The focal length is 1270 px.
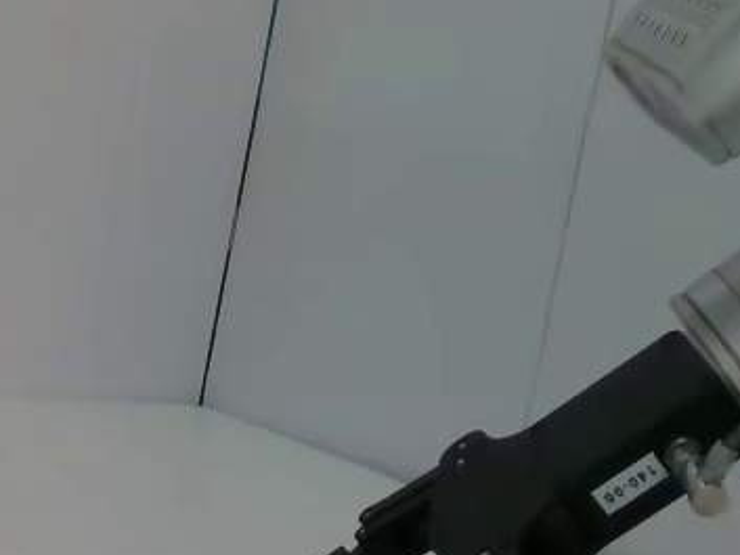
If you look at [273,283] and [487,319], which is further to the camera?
[273,283]

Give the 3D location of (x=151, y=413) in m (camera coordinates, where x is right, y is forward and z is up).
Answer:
(-0.205, 1.196, -0.128)

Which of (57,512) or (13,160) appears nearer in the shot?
(57,512)

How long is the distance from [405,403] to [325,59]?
35.1cm

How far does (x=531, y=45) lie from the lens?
3.516ft

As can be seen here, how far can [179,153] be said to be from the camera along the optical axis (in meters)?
1.235

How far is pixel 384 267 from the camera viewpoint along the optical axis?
3.791 ft

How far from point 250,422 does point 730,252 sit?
52.4 centimetres

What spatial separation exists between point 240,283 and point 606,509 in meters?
0.882

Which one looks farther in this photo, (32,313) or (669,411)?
(32,313)

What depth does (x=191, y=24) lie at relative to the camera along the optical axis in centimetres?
122.5

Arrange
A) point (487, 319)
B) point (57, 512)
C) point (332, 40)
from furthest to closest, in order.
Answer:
1. point (332, 40)
2. point (487, 319)
3. point (57, 512)

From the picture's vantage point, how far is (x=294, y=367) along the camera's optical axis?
1219 millimetres

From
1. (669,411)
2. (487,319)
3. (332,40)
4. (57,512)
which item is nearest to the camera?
(669,411)

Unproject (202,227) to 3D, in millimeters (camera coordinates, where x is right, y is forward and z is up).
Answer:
(-167, 1269, 50)

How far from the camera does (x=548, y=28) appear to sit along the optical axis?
1062mm

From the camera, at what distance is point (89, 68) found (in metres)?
1.154

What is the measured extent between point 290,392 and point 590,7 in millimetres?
454

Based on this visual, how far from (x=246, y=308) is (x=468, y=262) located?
0.922ft

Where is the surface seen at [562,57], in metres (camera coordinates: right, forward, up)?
(0.157, 1.048, 0.180)

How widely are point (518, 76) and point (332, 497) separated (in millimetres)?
384

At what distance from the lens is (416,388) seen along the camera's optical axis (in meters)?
1.111

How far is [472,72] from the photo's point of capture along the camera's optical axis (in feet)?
3.646
